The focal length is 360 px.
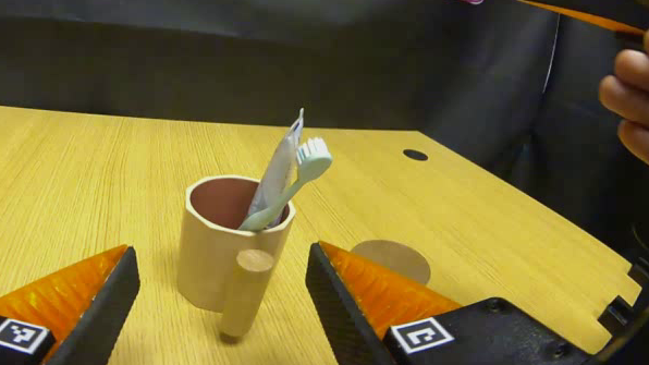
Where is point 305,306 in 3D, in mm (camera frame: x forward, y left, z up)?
(265, 9, -113)

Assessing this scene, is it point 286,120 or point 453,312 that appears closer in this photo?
point 453,312

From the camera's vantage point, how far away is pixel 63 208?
0.845 feet

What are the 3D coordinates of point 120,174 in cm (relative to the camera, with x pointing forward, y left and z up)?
(34.1, 22.4, 0.1)

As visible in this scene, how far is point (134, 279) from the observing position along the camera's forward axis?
13.0 centimetres

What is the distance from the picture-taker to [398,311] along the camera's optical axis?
0.353 feet

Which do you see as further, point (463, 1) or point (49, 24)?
point (463, 1)

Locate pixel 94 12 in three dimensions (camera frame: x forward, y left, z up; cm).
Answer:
(36.8, 33.1, 27.6)

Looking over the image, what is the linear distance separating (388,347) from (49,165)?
394mm

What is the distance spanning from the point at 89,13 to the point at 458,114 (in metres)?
0.783

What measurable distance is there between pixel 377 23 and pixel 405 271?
1.614 feet

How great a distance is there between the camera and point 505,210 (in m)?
0.509

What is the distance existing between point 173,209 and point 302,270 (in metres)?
0.143

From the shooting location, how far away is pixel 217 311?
23.0 cm

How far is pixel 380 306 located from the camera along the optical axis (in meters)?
0.111

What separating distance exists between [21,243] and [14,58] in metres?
0.385

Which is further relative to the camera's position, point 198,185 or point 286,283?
point 286,283

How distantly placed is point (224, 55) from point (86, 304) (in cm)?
50.2

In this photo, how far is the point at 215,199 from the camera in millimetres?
237

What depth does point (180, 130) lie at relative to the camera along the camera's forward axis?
1.625ft

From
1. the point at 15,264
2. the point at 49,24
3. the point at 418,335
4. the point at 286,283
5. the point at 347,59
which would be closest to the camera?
the point at 418,335

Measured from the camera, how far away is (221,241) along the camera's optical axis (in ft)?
0.630

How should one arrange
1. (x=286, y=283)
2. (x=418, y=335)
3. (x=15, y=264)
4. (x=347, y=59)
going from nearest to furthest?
1. (x=418, y=335)
2. (x=15, y=264)
3. (x=286, y=283)
4. (x=347, y=59)
